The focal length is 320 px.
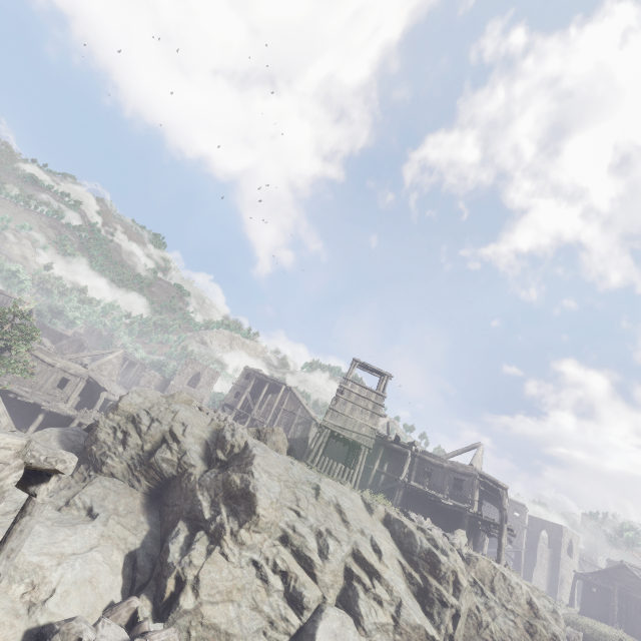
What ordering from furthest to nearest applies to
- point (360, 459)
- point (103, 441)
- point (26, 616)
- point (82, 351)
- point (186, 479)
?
1. point (82, 351)
2. point (360, 459)
3. point (103, 441)
4. point (186, 479)
5. point (26, 616)

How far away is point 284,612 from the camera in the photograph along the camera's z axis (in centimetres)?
1025

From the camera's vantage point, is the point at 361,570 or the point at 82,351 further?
the point at 82,351

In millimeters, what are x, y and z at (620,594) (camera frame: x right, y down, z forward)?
(37964, 34668, 40562)

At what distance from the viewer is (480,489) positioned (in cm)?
2825

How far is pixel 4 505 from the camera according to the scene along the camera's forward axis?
10.8m

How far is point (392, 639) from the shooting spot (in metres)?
11.4

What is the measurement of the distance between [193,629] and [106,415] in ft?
32.5

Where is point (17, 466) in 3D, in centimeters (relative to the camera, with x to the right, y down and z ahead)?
(-509, 245, 539)

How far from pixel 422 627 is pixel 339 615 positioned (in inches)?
143

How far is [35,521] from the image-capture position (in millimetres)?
6887

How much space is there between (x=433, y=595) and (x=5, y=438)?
49.8ft

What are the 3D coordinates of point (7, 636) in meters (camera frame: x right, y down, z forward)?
(-7.04, 7.11, 7.21)

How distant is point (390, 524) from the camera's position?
1512cm

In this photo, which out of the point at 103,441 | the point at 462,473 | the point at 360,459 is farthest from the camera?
the point at 462,473

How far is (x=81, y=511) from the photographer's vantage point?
11.9 metres

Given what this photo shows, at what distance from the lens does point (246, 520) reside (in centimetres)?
1110

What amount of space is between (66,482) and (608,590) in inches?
2368

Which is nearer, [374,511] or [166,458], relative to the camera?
[166,458]

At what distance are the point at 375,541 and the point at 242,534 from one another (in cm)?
551

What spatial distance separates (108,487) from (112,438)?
6.98 ft

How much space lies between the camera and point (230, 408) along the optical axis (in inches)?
1754

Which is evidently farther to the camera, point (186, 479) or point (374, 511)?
point (374, 511)
